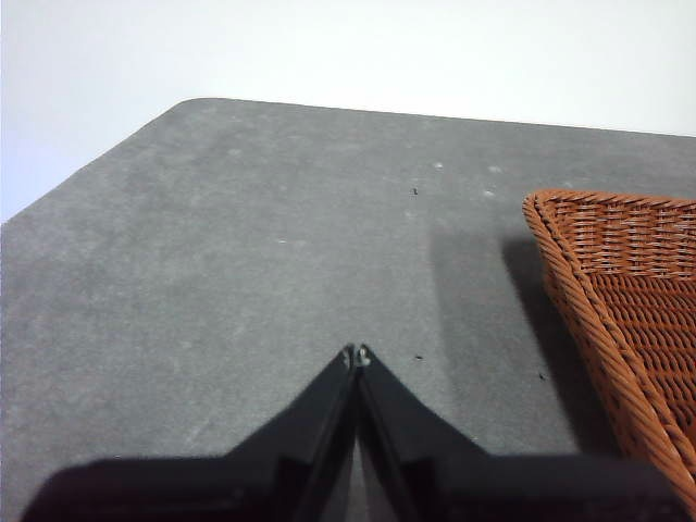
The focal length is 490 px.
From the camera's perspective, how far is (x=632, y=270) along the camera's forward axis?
0.38m

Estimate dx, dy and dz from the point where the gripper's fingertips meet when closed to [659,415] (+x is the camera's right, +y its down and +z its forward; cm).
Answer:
(11.9, 3.4, 6.1)

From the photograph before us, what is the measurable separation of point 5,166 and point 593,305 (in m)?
0.90

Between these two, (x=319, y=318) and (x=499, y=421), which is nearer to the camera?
(x=499, y=421)

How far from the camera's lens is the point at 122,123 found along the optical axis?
0.76 meters

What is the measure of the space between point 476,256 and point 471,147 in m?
0.27

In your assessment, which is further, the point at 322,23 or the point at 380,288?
the point at 322,23

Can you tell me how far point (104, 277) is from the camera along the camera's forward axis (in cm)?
35.1

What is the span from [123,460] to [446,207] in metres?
0.45

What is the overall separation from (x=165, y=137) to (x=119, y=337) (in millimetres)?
360

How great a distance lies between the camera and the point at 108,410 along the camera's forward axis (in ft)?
0.84

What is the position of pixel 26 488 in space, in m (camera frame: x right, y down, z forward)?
(-0.146, 0.100, 0.218)

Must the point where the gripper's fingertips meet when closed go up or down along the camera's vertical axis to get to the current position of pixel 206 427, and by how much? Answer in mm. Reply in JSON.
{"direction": "down", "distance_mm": 57}

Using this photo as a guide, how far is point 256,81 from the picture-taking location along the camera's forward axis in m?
0.71

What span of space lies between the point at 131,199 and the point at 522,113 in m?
0.55

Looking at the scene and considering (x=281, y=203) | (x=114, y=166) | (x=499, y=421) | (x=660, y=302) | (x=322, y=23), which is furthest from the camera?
(x=322, y=23)

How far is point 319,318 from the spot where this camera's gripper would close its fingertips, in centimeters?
19.8

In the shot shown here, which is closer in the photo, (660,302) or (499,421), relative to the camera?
(499,421)

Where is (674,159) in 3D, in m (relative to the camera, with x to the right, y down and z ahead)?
(0.407, -0.131, 0.635)

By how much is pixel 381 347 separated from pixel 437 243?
14.2cm

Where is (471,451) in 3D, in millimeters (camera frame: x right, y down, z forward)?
(18, 30, 79)

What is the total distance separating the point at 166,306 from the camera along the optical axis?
32.8 cm

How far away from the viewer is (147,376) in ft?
0.91

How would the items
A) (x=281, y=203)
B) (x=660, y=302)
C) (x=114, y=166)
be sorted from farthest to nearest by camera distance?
(x=114, y=166) > (x=281, y=203) > (x=660, y=302)

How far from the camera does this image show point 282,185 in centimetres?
49.9

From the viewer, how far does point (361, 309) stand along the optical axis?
340 mm

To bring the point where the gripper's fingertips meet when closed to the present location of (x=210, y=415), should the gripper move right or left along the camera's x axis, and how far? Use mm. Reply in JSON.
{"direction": "left", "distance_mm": 76}
